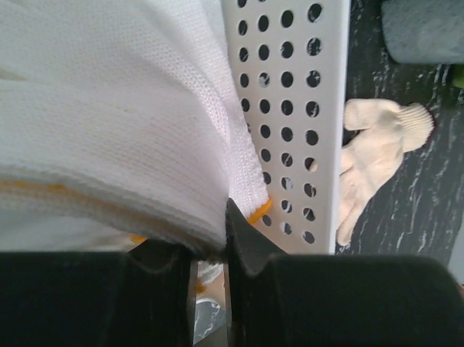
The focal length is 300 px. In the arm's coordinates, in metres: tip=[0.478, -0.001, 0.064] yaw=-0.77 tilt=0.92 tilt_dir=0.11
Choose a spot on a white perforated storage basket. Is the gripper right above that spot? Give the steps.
White perforated storage basket: pixel (287, 24)
Spot straight below the gripper: (159, 182)
Gap right in the image ≈ 0.045 m
Gap up in the image ≈ 0.088 m
Image right, in the arm's axes = (cos(yaw), sin(yaw)) = (cos(-0.77), sin(-0.77)) = (0.718, -0.696)
Image up, in the arm's axes = (-sin(yaw), cos(yaw)) = (0.696, 0.718)
Move = gap right · image right + gap up · image up = 0.045 · (0.718, -0.696) + 0.088 · (0.696, 0.718) = (0.094, 0.032) m
New position = tip + move = (0.478, -0.001) + (0.094, 0.032) = (0.572, 0.031) m
Length of the move = √(0.094² + 0.032²) = 0.099 m
Lined up (within 0.02 m)? 0.099 ≥ 0.02, so no
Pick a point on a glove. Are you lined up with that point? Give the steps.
Glove: pixel (396, 129)
Spot straight below the gripper: (159, 182)
Gap right in the image ≈ 0.288 m
Gap up in the image ≈ 0.020 m
Image right, in the arm's axes = (cos(yaw), sin(yaw)) = (cos(-0.77), sin(-0.77)) = (0.718, -0.696)
Image up, in the arm's axes = (-sin(yaw), cos(yaw)) = (0.696, 0.718)
Move = gap right · image right + gap up · image up = 0.288 · (0.718, -0.696) + 0.020 · (0.696, 0.718) = (0.221, -0.186) m
New position = tip + move = (0.478, -0.001) + (0.221, -0.186) = (0.699, -0.187) m
Length of the move = √(0.221² + (-0.186)²) = 0.289 m
Lined up (within 0.02 m)? 0.289 ≥ 0.02, so no
